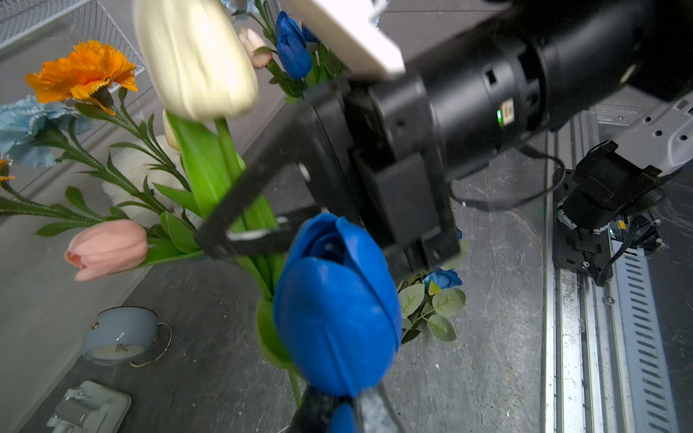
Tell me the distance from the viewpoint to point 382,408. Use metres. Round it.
The camera is 0.06m from point 382,408.

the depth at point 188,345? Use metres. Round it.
The camera is 0.42m from point 188,345.

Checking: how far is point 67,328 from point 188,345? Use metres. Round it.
0.24m or so.

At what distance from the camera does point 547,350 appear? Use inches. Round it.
The camera is 13in from point 547,350.

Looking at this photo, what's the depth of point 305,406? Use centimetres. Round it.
6cm, roughly.

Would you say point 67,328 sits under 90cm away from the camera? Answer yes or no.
Yes

